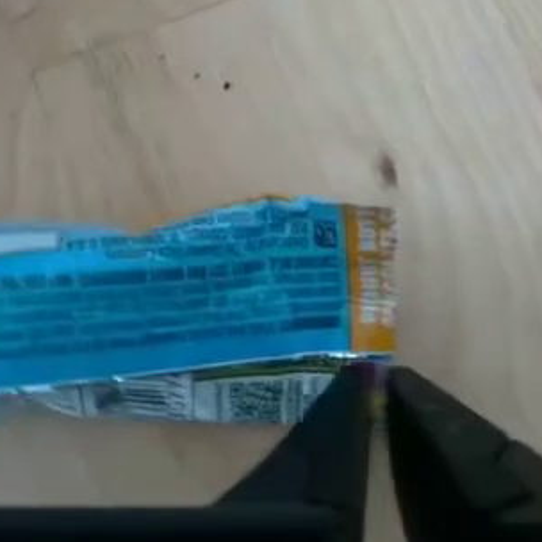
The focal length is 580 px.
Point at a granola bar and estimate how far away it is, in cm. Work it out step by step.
Location: (68, 314)
Opposite edges: (65, 225), (75, 414)
Size in pixels = √((75 − 65)² + (414 − 225)²) = 189 px
Real size ≈ 3.3 cm
Distance from the camera = focal length × real size ÷ size in pixels = 580 × 3.3 ÷ 189 = 10.1 cm
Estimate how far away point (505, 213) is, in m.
0.112
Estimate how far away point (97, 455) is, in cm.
10.9
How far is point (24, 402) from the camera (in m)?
0.100
